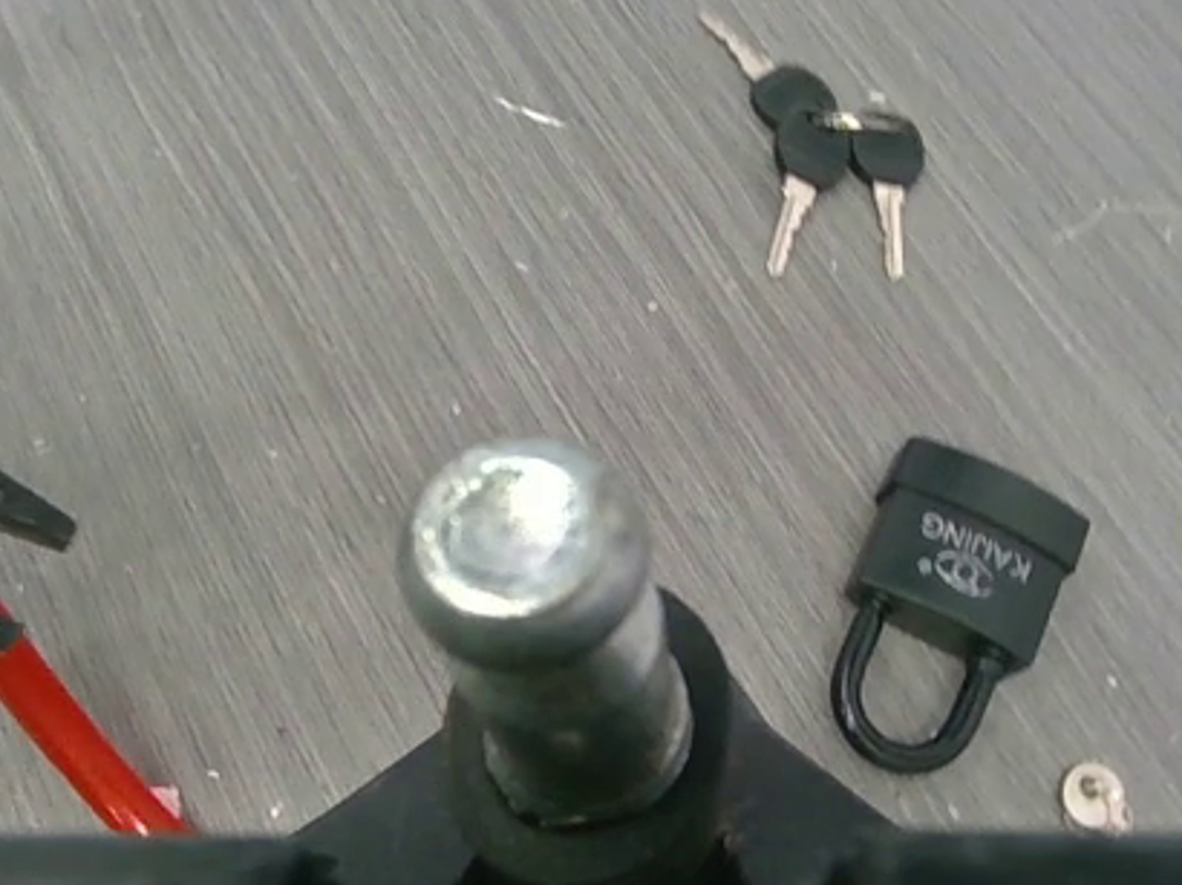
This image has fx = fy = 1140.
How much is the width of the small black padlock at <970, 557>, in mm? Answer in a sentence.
The small black padlock at <970, 557> is roughly 52 mm across.
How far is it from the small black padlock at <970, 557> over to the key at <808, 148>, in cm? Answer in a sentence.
The Euclidean distance from the small black padlock at <970, 557> to the key at <808, 148> measures 15.3 cm.
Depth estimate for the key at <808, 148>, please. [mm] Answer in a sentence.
The depth of the key at <808, 148> is 373 mm.
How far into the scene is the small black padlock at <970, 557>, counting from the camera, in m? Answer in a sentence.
The distance from the camera to the small black padlock at <970, 557> is 0.304 m.
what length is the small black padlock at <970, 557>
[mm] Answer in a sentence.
Along its longest axis, the small black padlock at <970, 557> measures 87 mm.
